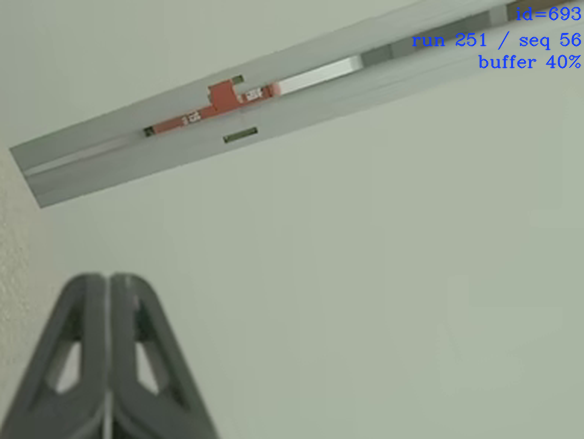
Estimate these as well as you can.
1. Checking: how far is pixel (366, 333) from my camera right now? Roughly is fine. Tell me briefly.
37 inches, roughly.
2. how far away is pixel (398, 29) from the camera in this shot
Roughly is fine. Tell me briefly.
Roughly 30 inches from the viewpoint.
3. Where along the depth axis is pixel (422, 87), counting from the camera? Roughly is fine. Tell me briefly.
Depth: 31 inches.
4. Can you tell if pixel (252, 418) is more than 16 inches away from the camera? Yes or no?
yes
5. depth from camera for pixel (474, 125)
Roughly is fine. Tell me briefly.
Around 32 inches.
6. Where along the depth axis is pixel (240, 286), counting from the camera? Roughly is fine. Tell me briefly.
35 inches.
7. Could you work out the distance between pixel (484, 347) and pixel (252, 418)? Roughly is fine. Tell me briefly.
Around 11 inches, point to point.
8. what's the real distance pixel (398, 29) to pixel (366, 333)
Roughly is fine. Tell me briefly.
Roughly 14 inches in a straight line.
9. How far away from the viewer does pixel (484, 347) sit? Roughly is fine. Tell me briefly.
I'd say 38 inches.
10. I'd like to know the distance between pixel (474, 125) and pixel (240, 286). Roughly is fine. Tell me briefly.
Approximately 12 inches.
